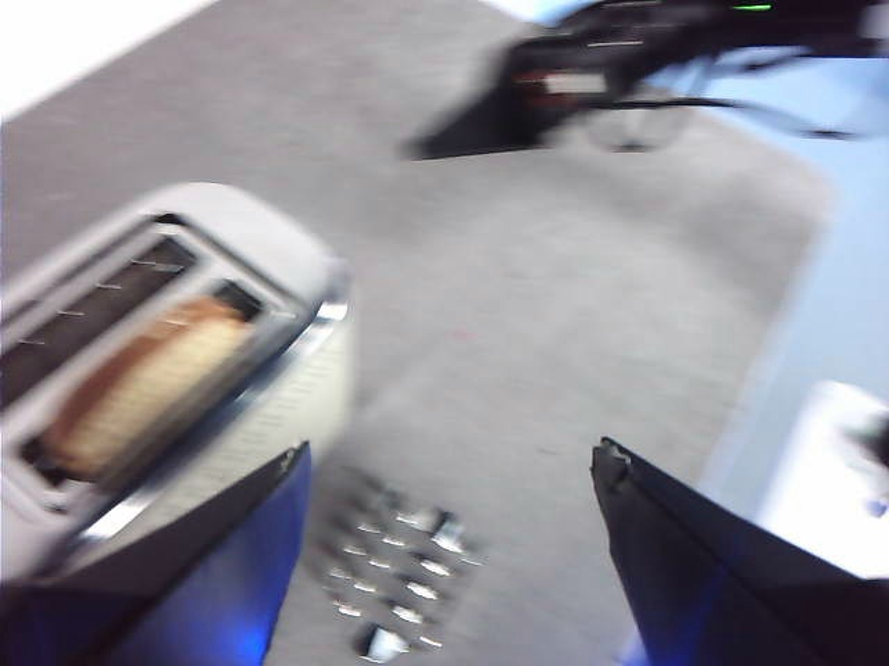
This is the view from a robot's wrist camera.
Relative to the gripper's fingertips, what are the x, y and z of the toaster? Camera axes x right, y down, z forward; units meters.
(-0.161, -0.083, 0.256)
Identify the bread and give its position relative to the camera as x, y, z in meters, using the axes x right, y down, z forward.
(-0.134, 0.003, 0.320)
